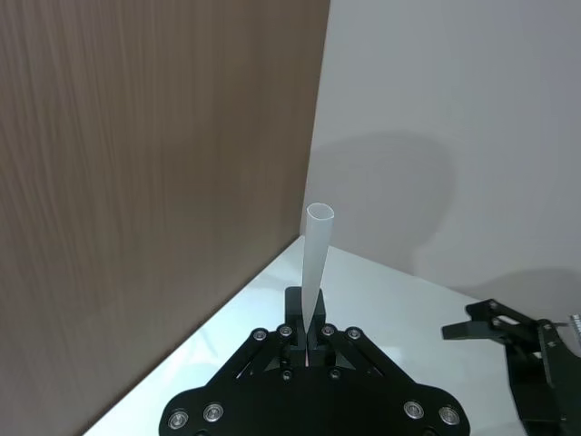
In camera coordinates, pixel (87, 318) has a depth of 33.5 cm.
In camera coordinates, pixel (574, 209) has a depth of 53.5 cm.
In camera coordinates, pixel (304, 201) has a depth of 74.8 cm.
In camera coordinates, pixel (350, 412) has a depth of 11.2 cm.
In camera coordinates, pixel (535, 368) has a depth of 21.6 cm.
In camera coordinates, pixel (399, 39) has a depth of 54.4 cm.
